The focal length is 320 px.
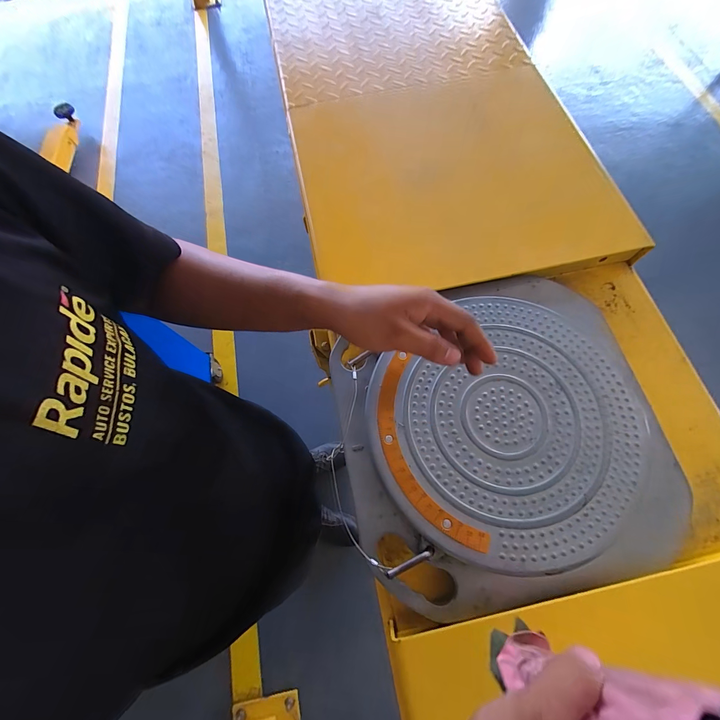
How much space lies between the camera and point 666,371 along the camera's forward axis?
17.93 inches

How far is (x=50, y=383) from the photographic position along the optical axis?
0.174 m

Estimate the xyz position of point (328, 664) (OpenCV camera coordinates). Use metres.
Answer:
(-0.115, 1.119, 1.186)

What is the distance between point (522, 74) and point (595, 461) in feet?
2.223

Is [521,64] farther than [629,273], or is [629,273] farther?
[521,64]

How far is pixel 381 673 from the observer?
114.0 cm

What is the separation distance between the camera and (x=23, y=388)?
162 millimetres

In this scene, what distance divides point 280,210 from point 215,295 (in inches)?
68.94

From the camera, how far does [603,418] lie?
1.282ft

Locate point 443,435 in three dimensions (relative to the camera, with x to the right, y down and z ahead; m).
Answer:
(0.101, 0.092, 0.392)

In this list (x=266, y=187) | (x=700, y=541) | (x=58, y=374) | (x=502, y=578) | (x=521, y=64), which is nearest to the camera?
(x=58, y=374)

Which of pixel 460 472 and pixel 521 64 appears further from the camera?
pixel 521 64

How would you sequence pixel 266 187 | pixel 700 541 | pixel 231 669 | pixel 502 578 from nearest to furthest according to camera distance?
pixel 502 578, pixel 700 541, pixel 231 669, pixel 266 187

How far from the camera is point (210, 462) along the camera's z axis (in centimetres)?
37.5

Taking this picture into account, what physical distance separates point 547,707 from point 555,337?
0.370 metres

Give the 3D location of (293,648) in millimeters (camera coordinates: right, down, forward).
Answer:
(-257, 1118, 1251)

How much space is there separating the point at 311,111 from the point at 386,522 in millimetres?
717

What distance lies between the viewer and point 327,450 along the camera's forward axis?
1351 millimetres

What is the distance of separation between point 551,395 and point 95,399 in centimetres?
44.9

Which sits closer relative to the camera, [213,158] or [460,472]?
[460,472]

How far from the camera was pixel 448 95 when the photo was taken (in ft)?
2.020

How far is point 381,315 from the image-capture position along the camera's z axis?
0.883 ft

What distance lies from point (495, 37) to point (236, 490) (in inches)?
36.72
